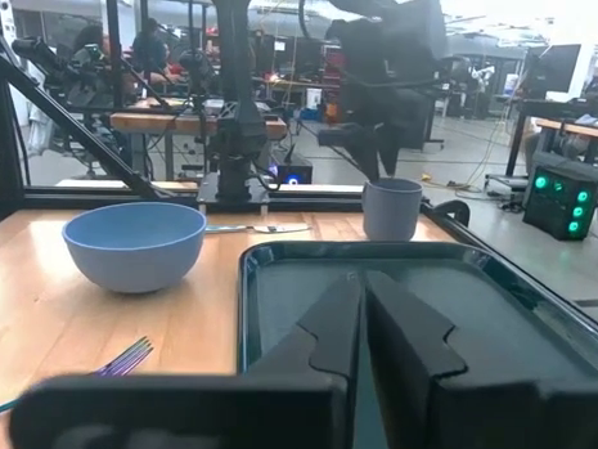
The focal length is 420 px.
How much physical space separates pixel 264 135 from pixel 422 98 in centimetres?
29.7

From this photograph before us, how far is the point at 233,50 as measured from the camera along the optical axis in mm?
674

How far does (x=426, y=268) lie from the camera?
0.570 metres

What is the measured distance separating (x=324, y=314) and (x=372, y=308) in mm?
18

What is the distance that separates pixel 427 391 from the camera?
6.0 centimetres

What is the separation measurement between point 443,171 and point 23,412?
4.941 m

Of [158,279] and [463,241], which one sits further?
[463,241]

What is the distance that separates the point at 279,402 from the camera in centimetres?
3.3

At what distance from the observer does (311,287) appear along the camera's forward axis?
1.635ft

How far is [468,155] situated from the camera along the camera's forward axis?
468.5 cm

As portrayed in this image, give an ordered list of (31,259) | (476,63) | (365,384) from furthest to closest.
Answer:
(476,63) → (31,259) → (365,384)

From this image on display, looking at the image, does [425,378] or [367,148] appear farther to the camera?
[367,148]

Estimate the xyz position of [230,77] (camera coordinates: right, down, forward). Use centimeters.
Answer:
(-11.2, -24.3, 69.0)

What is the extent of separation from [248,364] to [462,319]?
9.46 inches

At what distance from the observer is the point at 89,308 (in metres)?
0.432

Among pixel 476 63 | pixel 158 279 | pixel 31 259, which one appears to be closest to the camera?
pixel 158 279

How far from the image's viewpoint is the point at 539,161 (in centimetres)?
374.2

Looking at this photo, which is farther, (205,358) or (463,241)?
(463,241)

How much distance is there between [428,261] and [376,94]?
0.805ft

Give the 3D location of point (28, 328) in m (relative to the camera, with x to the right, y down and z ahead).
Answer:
(-0.251, 0.097, 0.394)

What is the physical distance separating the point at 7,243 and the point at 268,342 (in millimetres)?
407

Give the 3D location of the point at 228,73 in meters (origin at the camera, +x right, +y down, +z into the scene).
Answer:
(-0.115, -0.248, 0.688)

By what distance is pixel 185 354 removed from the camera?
14.67 inches
